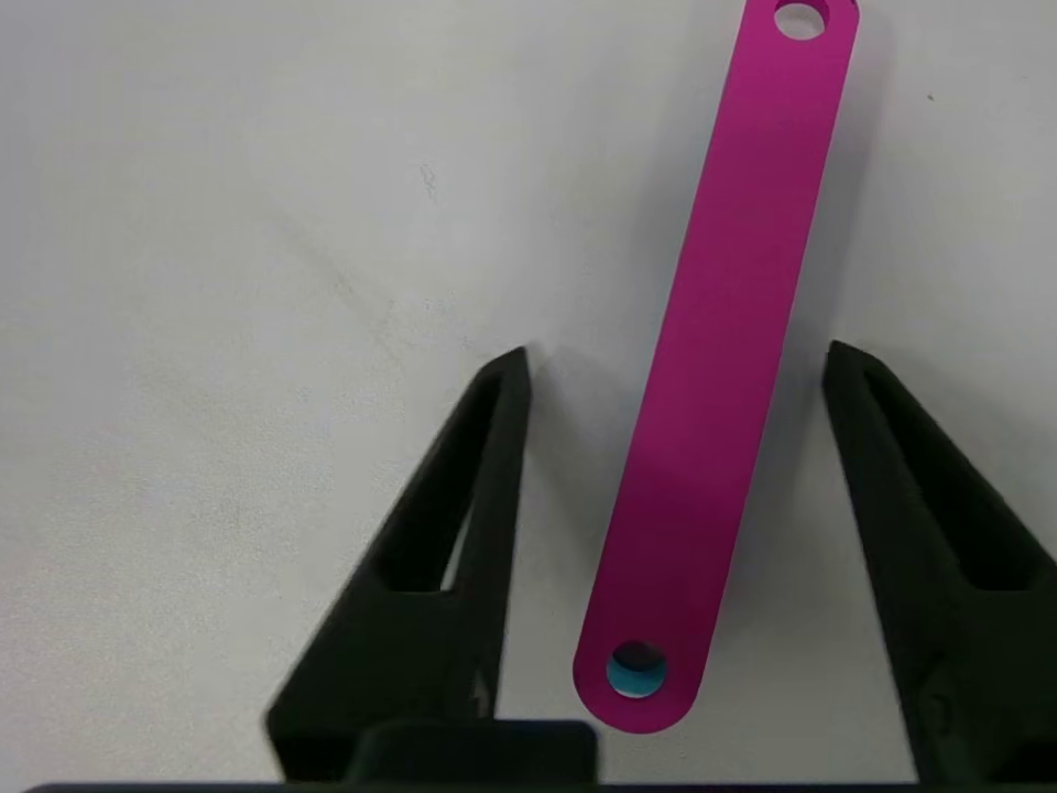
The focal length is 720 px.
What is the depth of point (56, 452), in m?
0.131
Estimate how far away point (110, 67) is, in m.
0.141
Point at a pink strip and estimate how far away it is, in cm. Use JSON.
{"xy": [657, 590], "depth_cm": 11.2}
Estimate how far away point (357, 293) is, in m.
0.134
